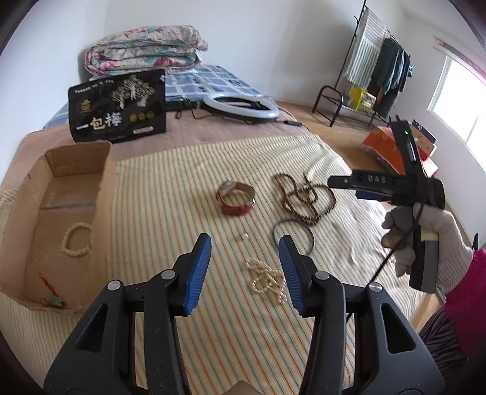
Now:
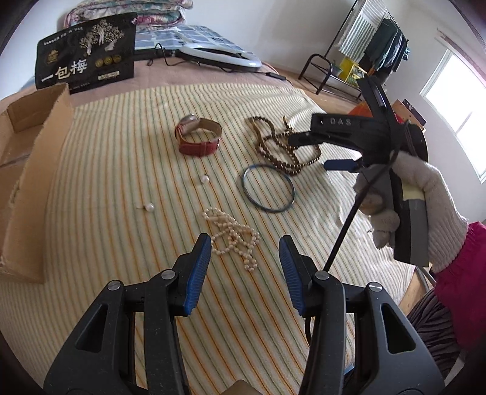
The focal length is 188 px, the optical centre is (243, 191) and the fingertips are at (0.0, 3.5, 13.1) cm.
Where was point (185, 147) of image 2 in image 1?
[227, 210]
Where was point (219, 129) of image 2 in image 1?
[252, 192]
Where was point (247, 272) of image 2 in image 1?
[280, 304]
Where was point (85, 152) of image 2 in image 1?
[137, 210]
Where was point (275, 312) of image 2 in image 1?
[300, 333]
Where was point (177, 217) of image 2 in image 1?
[226, 267]
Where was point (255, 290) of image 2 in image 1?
[286, 318]
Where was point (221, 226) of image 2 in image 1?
[259, 272]
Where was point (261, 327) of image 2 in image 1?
[290, 343]
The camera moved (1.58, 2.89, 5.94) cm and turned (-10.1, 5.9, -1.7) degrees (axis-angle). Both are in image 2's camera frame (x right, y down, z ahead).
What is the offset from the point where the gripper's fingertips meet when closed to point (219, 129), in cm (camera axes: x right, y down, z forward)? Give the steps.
In image 1: (252, 192)
Lens distortion: too large to triangulate
Depth: about 23.2 cm
Right of the camera: about -3.1 cm
Down from the camera: about -7.9 cm
Offset = (right, down, depth) - fingertips = (-3.1, -7.9, 23.2) - (0.0, 3.5, 13.1) = (-3.1, -11.4, 10.1) cm
Between the fingers? no
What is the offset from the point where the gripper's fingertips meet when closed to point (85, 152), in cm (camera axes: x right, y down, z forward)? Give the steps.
In image 1: (137, 210)
Lens distortion: too large to triangulate
Depth: about 16.5 cm
Right of the camera: about -19.4 cm
Down from the camera: about -4.8 cm
Offset = (right, down, depth) - fingertips = (-19.4, -4.8, 16.5) - (0.0, 3.5, 13.1) = (-19.4, -8.3, 3.4) cm
Between the fingers? no
